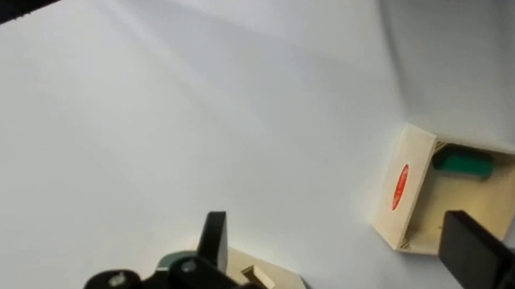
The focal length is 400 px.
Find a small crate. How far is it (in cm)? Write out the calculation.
Pixel: (410, 196)
Endpoints: (384, 178), (514, 214)
Span in pixels = √((514 - 384)² + (214 - 178)²) = 135 px
Physical span ≈ 14.8 cm
Depth = focal length · physical span / span in pixels = 400 · 14.8 / 135 = 43.9 cm
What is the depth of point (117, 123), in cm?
39.3
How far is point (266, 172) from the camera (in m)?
0.439
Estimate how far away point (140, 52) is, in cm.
37.3
